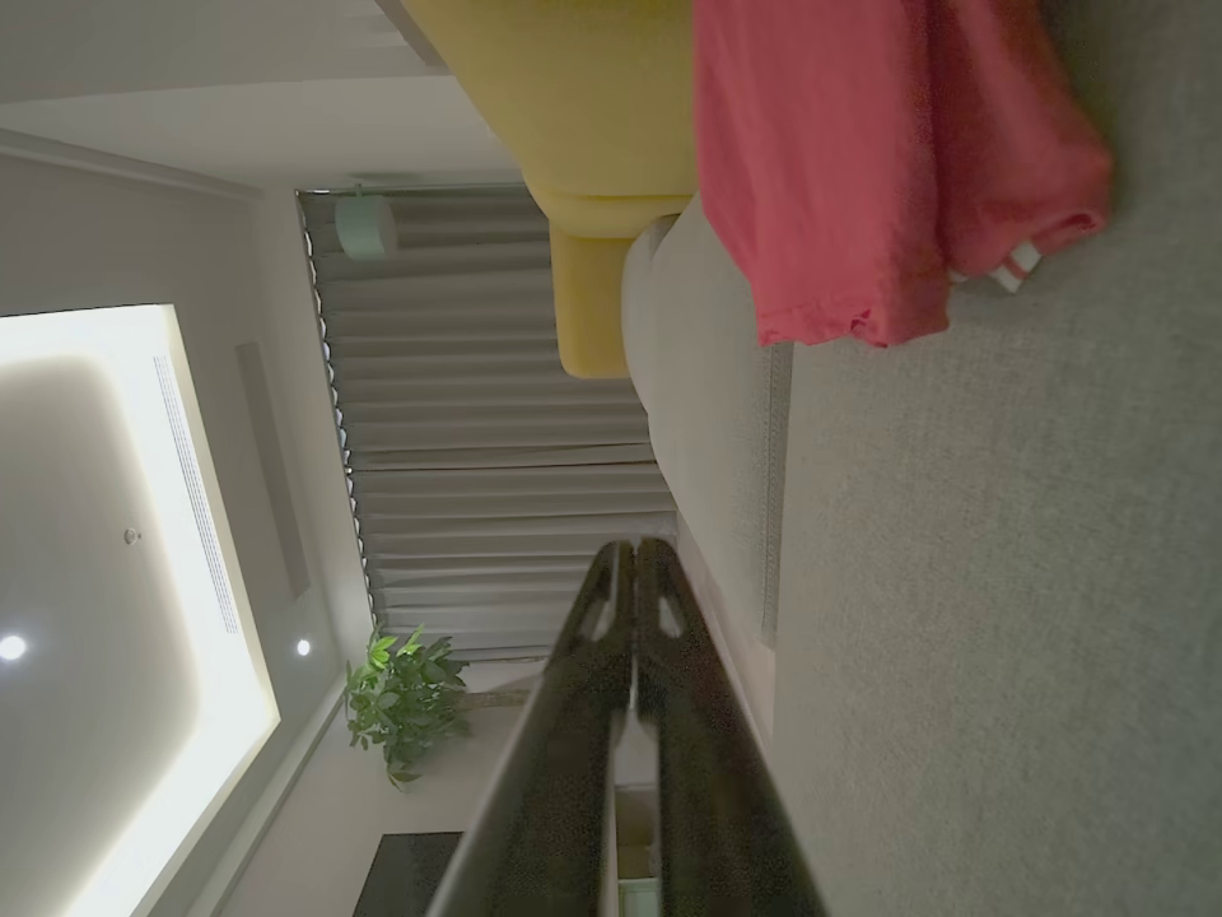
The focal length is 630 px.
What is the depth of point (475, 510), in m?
3.889
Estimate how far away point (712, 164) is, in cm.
25.6
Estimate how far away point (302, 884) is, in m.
2.702
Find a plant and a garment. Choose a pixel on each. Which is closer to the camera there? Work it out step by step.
Plant: pixel (405, 689), depth ≈ 333.0 cm
Garment: pixel (903, 157), depth ≈ 14.6 cm
Depths: 14.6 < 333.0
Closer: garment
